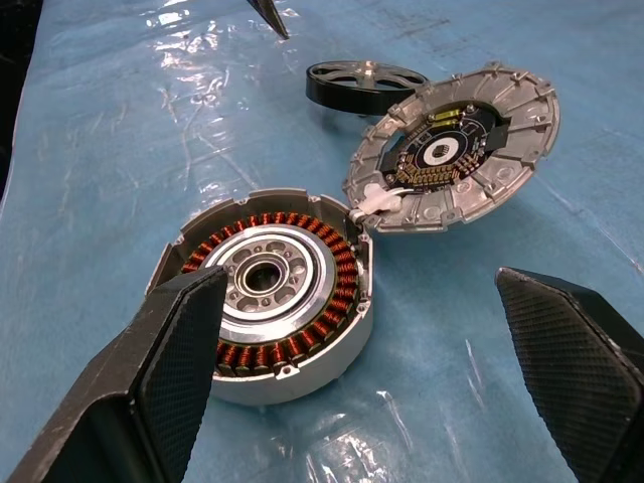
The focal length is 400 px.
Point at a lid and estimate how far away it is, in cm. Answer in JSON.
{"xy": [455, 150], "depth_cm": 17.4}
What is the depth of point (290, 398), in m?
0.145
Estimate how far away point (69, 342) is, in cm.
18.9
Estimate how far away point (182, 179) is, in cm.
26.3
